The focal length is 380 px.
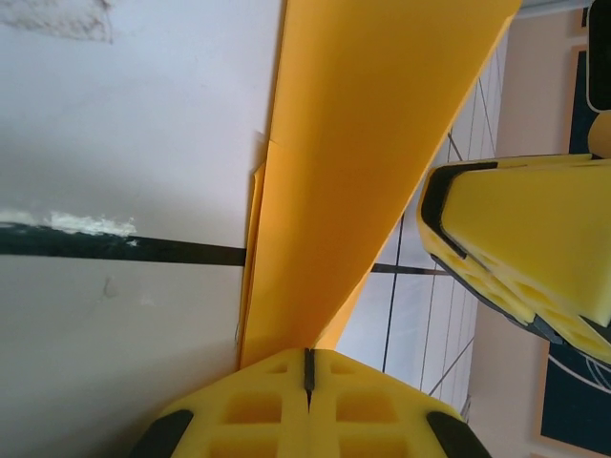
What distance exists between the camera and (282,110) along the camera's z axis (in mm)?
89

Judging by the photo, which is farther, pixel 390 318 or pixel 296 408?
pixel 390 318

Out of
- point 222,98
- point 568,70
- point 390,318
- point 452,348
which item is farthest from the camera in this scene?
point 568,70

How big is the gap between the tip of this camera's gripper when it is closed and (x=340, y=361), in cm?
1.4

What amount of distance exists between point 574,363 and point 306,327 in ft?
2.257

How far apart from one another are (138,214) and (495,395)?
0.747 m

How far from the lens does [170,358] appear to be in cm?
6.9

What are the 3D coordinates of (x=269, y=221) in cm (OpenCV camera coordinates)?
(-0.8, -0.2, 8.9)

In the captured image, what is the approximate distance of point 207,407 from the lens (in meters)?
0.065

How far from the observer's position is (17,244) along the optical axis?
47mm

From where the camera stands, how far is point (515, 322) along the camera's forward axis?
0.458 feet

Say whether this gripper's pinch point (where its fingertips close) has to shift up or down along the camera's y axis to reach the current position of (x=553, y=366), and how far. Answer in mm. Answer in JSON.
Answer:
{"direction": "down", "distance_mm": 188}

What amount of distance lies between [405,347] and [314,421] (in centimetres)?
17.3

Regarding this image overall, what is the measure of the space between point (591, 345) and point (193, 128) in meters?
0.111

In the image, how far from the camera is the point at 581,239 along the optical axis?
0.257ft

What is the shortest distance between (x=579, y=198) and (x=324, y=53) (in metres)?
0.066

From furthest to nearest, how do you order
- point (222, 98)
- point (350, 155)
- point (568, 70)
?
point (568, 70) > point (350, 155) > point (222, 98)

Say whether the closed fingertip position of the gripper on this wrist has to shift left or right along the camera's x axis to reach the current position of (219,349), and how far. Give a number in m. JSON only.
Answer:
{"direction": "left", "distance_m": 0.020}

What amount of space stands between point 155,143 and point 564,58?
2.633ft

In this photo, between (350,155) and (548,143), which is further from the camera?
(548,143)

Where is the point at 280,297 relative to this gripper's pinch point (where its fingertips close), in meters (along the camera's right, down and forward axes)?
(-0.007, -0.018, 0.000)

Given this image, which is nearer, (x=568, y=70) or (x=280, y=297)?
(x=280, y=297)

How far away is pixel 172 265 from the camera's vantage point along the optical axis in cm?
6.8

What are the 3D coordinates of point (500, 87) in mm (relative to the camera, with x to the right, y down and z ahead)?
(316, -231, 601)

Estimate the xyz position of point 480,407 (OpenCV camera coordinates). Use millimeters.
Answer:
(312, 312, 660)

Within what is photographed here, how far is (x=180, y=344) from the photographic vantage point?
7.1cm

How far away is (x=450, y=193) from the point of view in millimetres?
94
